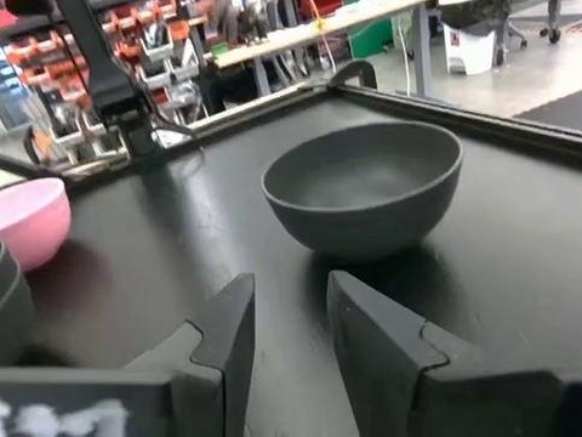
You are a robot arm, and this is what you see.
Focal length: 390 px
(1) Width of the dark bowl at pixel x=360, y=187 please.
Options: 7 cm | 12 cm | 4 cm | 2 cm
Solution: 12 cm
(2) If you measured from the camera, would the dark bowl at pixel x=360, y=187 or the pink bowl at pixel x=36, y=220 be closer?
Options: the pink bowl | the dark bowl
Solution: the dark bowl
